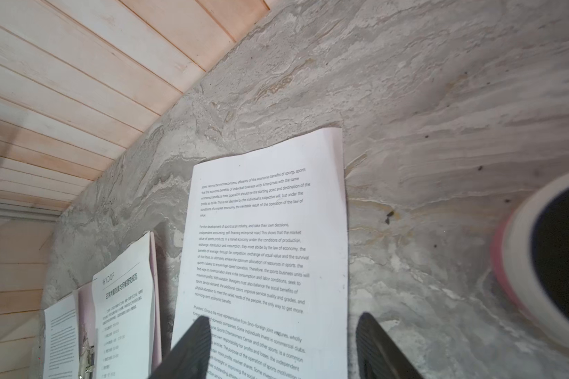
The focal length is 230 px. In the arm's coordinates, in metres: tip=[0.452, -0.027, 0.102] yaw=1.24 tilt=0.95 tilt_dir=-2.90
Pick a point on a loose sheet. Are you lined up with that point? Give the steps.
Loose sheet: pixel (267, 250)
Going straight down, the gripper lands at: (353, 303)
Error right in the picture ≈ -0.076 m
Error up in the picture ≈ 0.037 m
Picture right, in the arm's axes = (cos(yaw), sin(yaw)) = (cos(1.24), sin(1.24)) = (0.325, 0.946)
Picture up, in the arm's axes = (-sin(yaw), cos(yaw)) = (-0.946, 0.325)
Move = error right × picture right + error up × picture up = -0.076 × (0.325, 0.946) + 0.037 × (-0.946, 0.325) = (-0.060, -0.060) m
Goal = tip + move = (0.452, -0.027) + (-0.060, -0.060) = (0.392, -0.087) m
Length of the move = √((-0.060)² + (-0.060)²) = 0.085 m
Lined up (within 0.02 m)? 0.085 ≥ 0.02, so no
